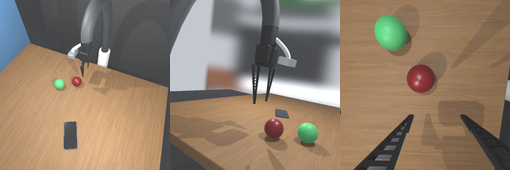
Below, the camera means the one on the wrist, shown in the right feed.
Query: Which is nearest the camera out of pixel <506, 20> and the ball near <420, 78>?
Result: ball near <420, 78>
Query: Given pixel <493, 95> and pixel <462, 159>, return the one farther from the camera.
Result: pixel <462, 159>
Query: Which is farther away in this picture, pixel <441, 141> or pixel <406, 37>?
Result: pixel <441, 141>
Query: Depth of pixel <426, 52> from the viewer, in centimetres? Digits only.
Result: 23.6
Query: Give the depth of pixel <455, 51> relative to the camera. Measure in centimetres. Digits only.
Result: 23.1
